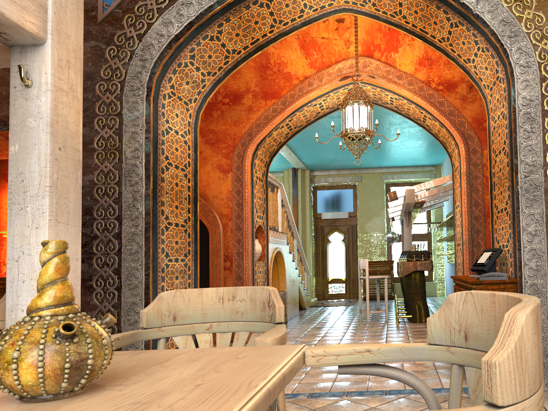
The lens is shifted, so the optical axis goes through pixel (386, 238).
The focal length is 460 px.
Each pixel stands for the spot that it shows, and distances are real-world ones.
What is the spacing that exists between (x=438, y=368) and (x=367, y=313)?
168 inches

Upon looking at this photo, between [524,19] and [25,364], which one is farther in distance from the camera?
[524,19]

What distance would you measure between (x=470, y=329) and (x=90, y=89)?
4894 mm

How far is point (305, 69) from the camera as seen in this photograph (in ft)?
25.3

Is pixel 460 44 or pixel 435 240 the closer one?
pixel 460 44

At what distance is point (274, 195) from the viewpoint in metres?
9.76

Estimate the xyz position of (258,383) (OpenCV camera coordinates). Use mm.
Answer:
(-275, 326, 1024)

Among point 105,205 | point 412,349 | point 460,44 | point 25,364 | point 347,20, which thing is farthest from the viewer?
point 347,20

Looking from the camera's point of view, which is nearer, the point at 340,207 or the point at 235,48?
the point at 235,48

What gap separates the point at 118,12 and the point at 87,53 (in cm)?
51

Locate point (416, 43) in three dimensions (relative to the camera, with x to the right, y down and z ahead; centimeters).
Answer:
(48, -321, 751)

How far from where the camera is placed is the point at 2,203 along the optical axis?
7769 mm

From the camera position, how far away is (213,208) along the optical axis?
7.70 m

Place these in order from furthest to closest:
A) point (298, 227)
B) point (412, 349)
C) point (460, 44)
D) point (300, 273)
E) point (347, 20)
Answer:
point (298, 227) → point (300, 273) → point (347, 20) → point (460, 44) → point (412, 349)

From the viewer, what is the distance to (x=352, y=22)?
7.27m

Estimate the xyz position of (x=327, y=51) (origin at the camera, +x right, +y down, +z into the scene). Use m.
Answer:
(-0.99, -3.10, 7.56)

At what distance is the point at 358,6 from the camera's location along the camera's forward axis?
5477 mm

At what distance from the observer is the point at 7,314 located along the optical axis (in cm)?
231

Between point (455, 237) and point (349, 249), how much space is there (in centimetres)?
745

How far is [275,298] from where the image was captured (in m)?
2.05

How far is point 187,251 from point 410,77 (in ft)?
15.1

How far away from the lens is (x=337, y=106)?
8.72m

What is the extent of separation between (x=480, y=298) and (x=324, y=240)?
1460 cm
